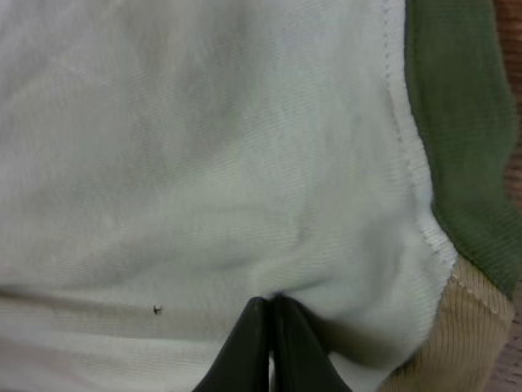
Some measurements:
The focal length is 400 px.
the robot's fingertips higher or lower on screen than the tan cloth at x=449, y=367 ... higher
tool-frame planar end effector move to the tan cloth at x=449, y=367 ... right by 4 cm, down by 1 cm
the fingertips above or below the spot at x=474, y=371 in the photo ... above
